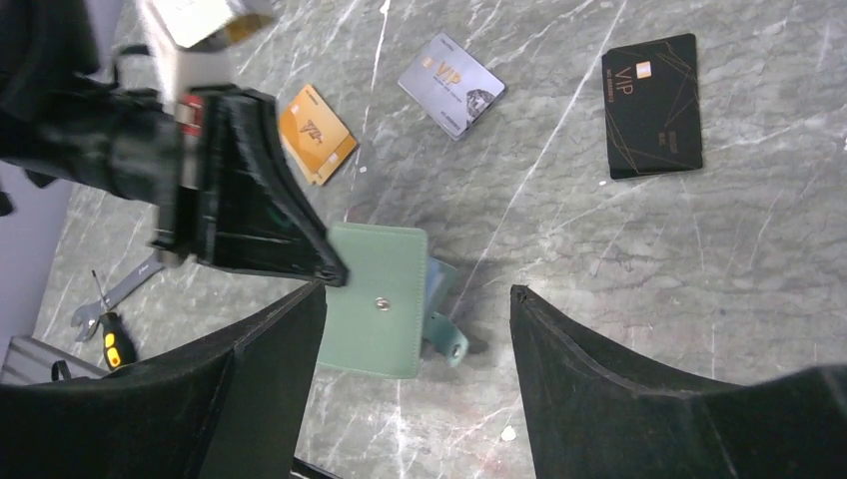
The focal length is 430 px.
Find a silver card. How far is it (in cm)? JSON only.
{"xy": [448, 82], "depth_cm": 35.8}
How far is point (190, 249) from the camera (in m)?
0.248
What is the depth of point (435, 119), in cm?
36.2
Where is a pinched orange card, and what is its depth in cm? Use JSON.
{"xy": [319, 142], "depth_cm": 41.3}
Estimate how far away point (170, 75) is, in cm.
20.9
